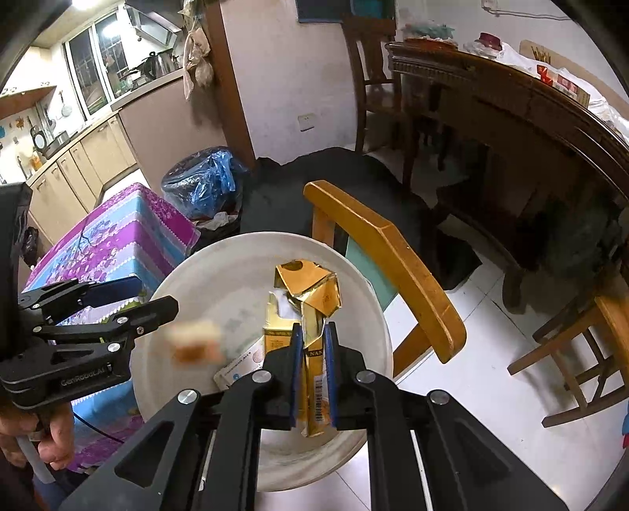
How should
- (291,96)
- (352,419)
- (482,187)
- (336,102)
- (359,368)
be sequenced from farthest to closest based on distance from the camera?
(336,102) → (291,96) → (482,187) → (359,368) → (352,419)

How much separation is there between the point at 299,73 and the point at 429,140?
34.06 inches

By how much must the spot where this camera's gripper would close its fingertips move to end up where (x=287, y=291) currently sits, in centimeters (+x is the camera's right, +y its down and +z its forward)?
(-1.7, -2.2, 1.8)

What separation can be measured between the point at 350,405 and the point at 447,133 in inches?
58.07

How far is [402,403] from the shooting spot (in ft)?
0.223

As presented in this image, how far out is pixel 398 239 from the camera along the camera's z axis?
23.7cm

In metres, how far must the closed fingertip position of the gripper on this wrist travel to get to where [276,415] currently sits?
0.067

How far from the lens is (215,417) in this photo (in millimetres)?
64

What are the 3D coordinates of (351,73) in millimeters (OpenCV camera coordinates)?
(206, -1068, 994)

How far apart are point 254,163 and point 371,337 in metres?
1.117

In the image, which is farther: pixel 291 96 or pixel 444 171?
pixel 444 171

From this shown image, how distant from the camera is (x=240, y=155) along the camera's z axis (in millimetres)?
1101

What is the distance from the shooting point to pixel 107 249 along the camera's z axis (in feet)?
1.066

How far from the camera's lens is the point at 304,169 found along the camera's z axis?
3.544 ft

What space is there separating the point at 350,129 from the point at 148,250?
4.284 ft

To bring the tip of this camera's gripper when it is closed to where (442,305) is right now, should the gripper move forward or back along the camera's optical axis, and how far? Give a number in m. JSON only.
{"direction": "forward", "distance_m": 0.063}

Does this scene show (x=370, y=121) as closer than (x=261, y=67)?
No

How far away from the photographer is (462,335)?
174mm

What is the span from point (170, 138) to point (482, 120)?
4.428 ft

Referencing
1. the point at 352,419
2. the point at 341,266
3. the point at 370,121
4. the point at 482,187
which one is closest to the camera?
the point at 352,419

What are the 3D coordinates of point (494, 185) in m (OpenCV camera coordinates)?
(0.671, -0.309, 0.676)

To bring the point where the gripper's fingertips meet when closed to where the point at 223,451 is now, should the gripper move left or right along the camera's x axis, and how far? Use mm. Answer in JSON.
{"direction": "left", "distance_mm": 24}

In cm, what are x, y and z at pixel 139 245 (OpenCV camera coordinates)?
(-30.6, -4.2, 34.3)

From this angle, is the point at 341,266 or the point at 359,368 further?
the point at 341,266

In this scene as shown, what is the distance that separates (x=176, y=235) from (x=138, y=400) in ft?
1.816

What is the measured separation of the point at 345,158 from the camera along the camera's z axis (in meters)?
1.108

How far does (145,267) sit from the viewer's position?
1.088ft
